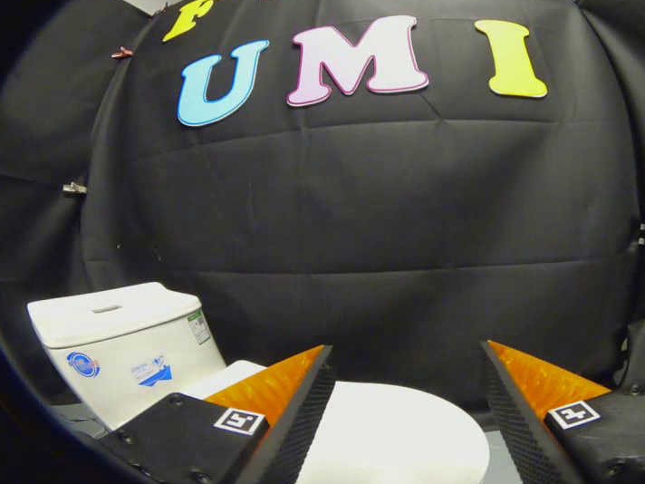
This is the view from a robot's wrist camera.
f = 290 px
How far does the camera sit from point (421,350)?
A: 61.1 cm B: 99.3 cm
A
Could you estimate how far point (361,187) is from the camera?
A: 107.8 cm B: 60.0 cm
B
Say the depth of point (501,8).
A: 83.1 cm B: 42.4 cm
B
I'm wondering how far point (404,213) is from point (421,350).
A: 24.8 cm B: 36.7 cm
B
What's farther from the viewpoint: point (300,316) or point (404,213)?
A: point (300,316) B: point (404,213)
A
